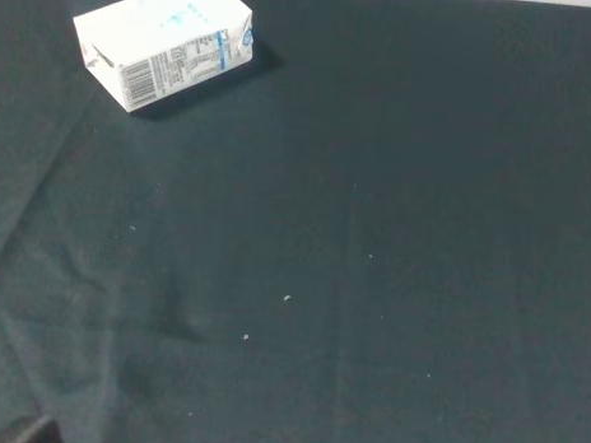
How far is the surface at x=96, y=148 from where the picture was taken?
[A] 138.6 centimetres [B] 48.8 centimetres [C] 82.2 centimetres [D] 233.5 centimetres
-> B
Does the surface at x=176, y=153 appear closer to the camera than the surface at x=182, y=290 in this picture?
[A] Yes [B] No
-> B
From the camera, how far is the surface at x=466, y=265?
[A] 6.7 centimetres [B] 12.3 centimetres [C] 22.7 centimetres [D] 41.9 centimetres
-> D
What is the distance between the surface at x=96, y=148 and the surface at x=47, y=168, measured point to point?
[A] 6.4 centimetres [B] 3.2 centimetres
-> B
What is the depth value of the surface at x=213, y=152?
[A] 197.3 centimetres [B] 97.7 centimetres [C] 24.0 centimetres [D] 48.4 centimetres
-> D
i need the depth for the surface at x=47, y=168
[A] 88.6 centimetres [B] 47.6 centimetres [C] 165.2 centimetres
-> B
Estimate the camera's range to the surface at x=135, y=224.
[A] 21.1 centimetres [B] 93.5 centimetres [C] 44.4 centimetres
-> C
